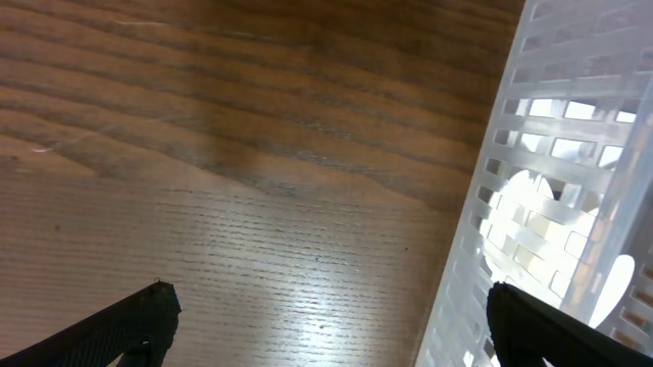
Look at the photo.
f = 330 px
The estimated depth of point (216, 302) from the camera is 7 inches.
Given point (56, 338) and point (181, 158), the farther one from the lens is point (181, 158).
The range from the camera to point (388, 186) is 7 inches.
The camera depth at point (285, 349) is 7 inches.
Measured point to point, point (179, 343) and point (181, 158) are 4 inches apart.
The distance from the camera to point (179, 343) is 7 inches.
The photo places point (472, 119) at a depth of 6 inches.
